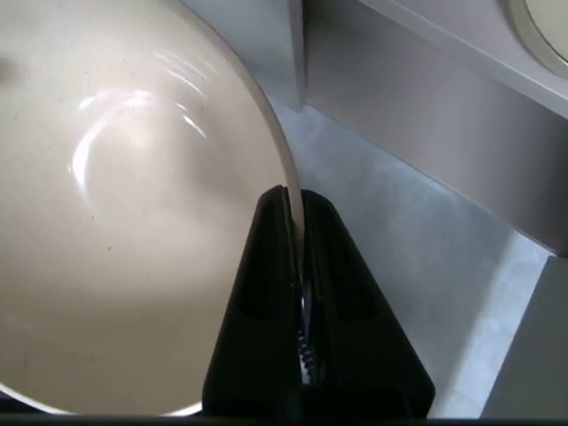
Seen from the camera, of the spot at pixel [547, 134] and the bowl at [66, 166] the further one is the spot at pixel [547, 134].
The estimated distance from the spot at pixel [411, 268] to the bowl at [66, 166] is 57 cm.
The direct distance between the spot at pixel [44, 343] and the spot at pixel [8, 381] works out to 2 cm.
